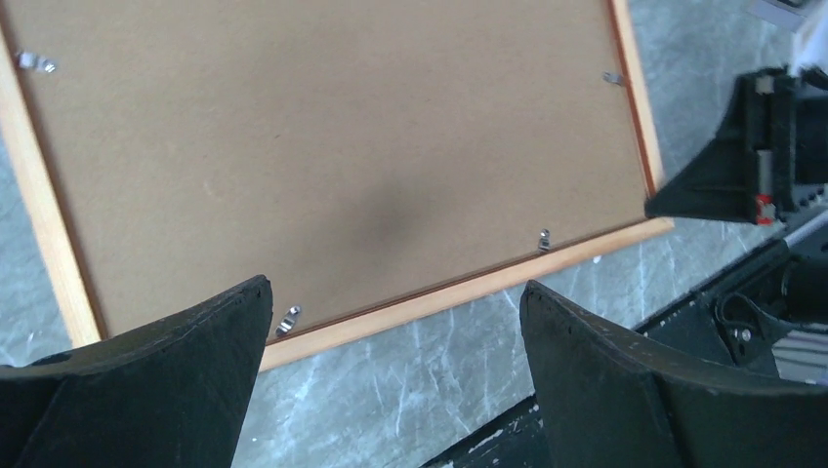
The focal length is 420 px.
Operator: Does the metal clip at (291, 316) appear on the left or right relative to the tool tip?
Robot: Left
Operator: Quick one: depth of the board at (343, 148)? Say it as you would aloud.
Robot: Two hundred ninety-three millimetres
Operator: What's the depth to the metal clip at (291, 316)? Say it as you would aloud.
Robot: Two hundred eighty-three millimetres
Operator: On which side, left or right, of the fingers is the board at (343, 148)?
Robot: Left
